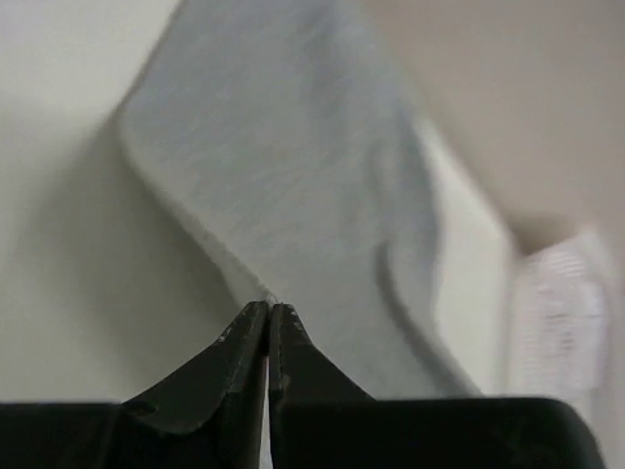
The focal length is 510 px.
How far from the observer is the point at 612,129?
2.123ft

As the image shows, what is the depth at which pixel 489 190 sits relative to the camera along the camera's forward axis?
784 millimetres

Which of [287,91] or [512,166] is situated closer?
[287,91]

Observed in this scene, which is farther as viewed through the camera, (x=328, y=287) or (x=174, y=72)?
(x=328, y=287)

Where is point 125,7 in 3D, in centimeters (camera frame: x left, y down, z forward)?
(12.9, -15.7, 34.7)

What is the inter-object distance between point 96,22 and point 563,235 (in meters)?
0.74

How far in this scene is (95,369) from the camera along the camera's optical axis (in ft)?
0.94

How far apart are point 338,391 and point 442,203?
0.60 metres

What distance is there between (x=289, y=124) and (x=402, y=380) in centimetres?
28.5

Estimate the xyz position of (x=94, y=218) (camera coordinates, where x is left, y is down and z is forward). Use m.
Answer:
(0.134, -0.010, 0.304)

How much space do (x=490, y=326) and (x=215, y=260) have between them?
0.48 m

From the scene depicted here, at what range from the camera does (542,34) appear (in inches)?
22.25

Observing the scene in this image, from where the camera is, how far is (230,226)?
1.268 ft

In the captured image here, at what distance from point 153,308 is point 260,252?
10.7 cm

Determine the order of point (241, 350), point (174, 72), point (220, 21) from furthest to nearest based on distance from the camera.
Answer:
point (220, 21)
point (174, 72)
point (241, 350)

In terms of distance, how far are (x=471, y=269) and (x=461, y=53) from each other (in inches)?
10.84

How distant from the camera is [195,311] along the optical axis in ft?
1.14

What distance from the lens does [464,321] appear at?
0.66m

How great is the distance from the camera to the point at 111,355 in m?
0.30

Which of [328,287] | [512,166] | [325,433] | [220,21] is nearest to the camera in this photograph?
[325,433]

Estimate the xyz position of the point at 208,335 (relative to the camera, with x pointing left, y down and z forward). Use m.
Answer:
(0.074, 0.072, 0.353)

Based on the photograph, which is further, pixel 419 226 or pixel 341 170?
pixel 419 226

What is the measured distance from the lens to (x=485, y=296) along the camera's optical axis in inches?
28.20
